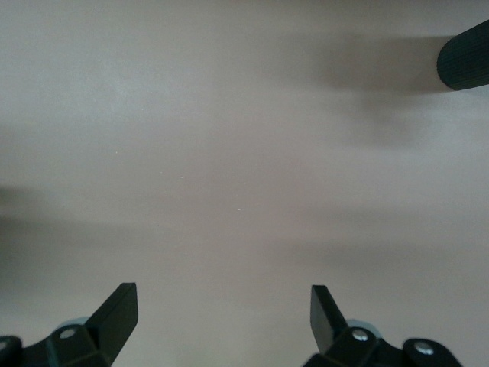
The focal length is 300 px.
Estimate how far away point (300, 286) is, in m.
0.606
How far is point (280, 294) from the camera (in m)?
0.609
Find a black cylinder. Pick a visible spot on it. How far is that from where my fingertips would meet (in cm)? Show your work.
Where the fingertips would meet: at (226, 292), depth ≈ 16.4 cm
Black cylinder: at (462, 63), depth ≈ 45.7 cm
Ahead = object depth - fingertip depth = 45.7 - 16.4 = 29.3 cm
Right of the fingertips ≈ 34.9 cm
Down from the fingertips ≈ -25.0 cm
Straight-line distance = √(ahead² + right² + down²) = √(29.3² + 34.9² + (-25.0)²) = 52.0 cm
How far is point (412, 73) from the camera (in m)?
0.537
